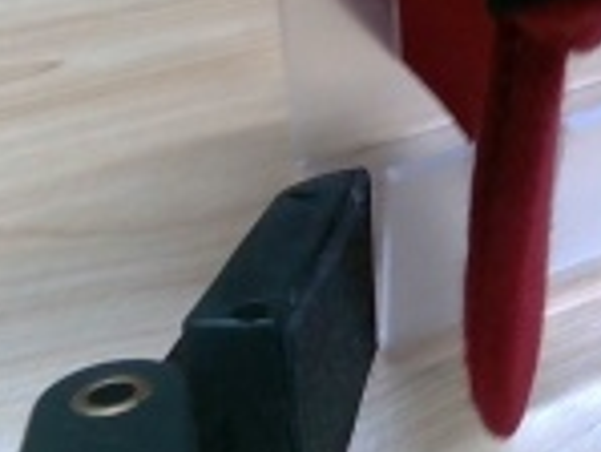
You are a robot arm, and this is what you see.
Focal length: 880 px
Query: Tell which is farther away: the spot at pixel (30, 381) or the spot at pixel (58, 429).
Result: The spot at pixel (30, 381)
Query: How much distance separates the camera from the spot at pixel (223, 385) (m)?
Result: Approximately 0.079 m
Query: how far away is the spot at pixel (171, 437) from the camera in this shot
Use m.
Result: Approximately 0.070 m
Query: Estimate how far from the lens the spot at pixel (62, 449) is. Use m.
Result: Approximately 0.070 m
